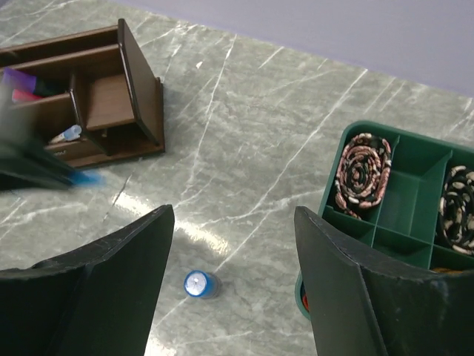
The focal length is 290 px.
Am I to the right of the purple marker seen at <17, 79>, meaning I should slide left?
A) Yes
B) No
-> A)
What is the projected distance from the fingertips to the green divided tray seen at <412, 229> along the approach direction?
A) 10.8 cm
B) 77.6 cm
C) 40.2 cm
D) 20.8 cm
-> A)
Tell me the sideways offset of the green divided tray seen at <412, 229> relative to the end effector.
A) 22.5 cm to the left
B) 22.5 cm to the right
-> B)
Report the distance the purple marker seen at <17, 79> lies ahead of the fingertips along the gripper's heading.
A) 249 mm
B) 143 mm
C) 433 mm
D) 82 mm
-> A)
